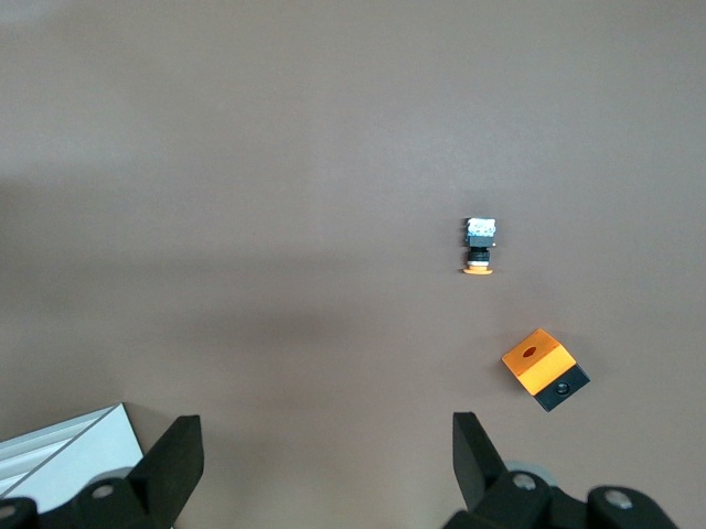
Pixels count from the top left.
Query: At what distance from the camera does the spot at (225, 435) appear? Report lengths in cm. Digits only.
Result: 66.9
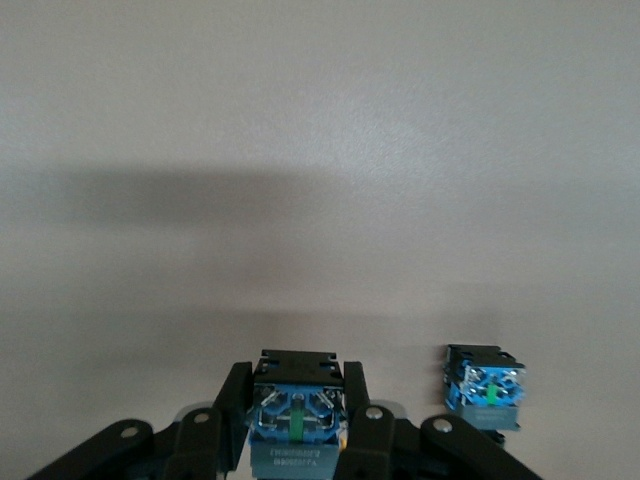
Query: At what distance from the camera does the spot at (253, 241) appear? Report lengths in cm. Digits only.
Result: 21.3
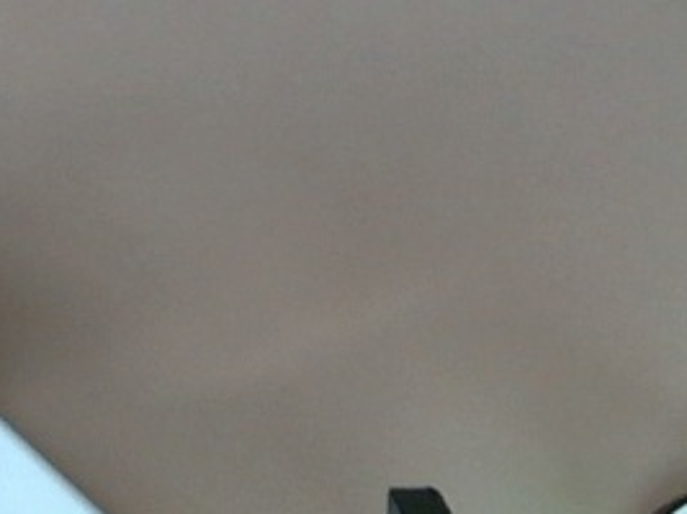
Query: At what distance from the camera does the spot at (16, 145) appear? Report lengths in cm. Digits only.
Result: 55.8
